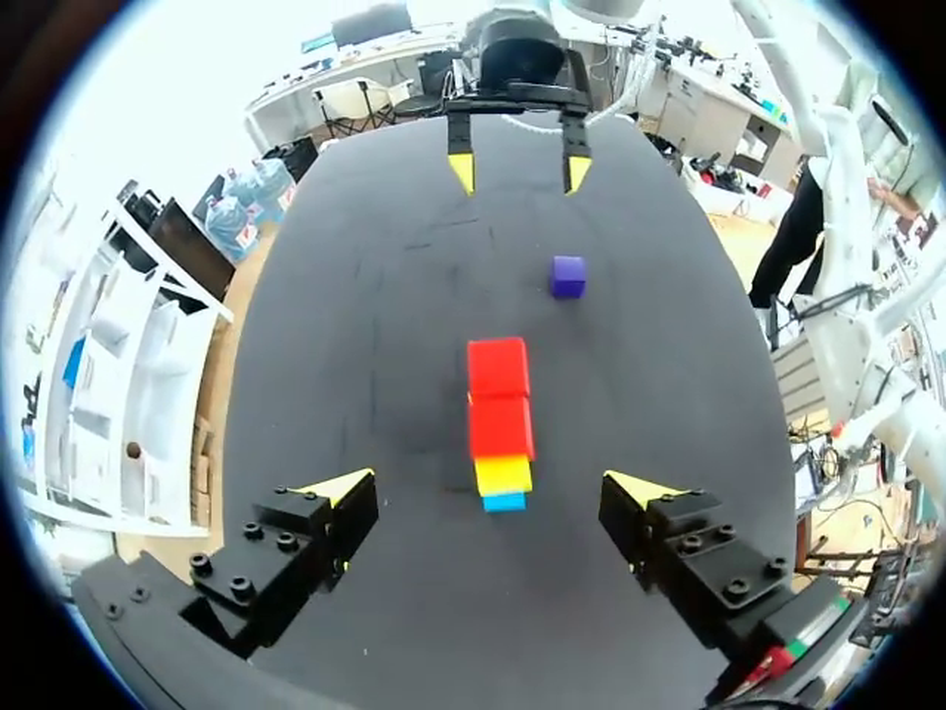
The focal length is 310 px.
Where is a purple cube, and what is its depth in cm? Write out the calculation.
Location: (566, 280)
Edges: (567, 256), (567, 298)
Size in the image = 298 - 256 = 42 px
True size ~ 4.2 cm
Depth = focal length * true size / size in the image = 310 * 4.2 / 42 = 31.0 cm
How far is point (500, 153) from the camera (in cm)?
42.6
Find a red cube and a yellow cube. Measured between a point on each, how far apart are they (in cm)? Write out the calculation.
Red cube: pixel (497, 366), depth ~ 16.1 cm
Yellow cube: pixel (500, 474), depth ~ 16.7 cm
Offset in the image plane ~ 6.1 cm
Depth offset = 16.7 - 16.1 = 0.6 cm
Distance = sqrt(offset in the image plane**2 + depth offset**2) = sqrt(6.1**2 + 0.6**2) = 6.1 cm
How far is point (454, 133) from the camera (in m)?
0.219
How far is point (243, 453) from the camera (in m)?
0.265
